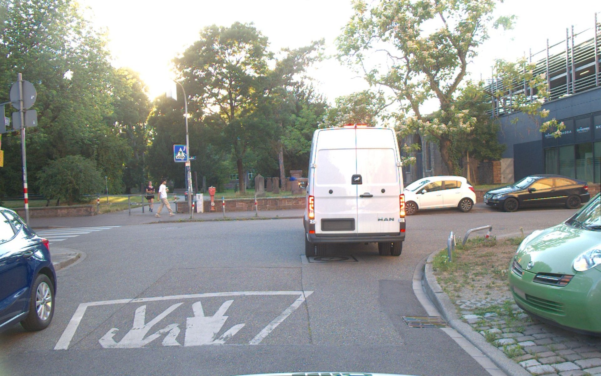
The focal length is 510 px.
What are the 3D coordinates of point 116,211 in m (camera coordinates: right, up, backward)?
(-10.80, -1.47, -28.93)

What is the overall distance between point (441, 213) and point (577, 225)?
16.3m

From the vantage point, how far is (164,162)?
66.5 m

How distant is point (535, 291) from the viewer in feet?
16.7

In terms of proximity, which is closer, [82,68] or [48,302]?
[48,302]

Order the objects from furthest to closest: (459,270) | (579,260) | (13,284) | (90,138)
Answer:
(90,138) → (459,270) → (13,284) → (579,260)

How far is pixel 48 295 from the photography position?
5.83 metres

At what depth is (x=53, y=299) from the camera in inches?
231

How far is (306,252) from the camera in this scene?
37.1 ft

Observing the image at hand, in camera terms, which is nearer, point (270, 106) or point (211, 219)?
point (211, 219)

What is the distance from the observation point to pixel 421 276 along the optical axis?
8.54 metres

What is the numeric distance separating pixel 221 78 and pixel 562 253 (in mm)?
38695

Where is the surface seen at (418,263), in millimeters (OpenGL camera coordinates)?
(2161, -1434, -9709)

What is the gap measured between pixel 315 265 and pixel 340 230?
81 cm

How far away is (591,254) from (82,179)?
27.1 m

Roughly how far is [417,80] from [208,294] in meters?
21.9

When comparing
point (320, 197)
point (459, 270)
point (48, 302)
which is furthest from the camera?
point (320, 197)

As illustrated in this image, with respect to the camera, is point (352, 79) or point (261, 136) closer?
point (352, 79)

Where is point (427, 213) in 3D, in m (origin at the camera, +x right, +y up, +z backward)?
(5.36, -1.19, -22.28)

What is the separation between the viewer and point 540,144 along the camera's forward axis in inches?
1375

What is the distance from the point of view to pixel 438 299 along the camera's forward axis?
687 centimetres

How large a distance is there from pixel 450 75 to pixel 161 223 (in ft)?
57.4

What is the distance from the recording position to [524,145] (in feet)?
122
